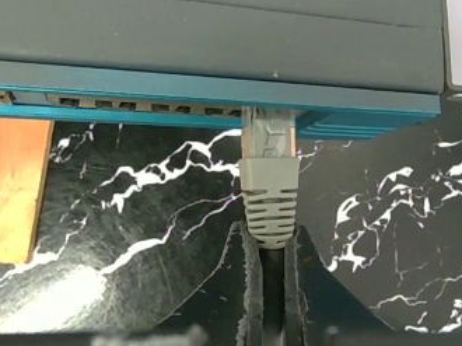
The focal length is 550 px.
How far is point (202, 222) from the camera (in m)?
0.409
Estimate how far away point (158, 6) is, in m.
0.106
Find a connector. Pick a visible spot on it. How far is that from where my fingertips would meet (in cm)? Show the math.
Where the fingertips would meet: at (274, 235), depth ~ 14.9 cm
Connector: at (270, 164), depth ~ 12.3 cm
Forward = object depth - fingertip depth = 12.3 - 14.9 = -2.6 cm
Right of the fingertips ~ -0.1 cm
Down from the fingertips ~ -1.9 cm
Total distance = sqrt(forward**2 + right**2 + down**2) = sqrt((-2.6)**2 + (-0.1)**2 + (-1.9)**2) = 3.2 cm
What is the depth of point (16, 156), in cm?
37.4
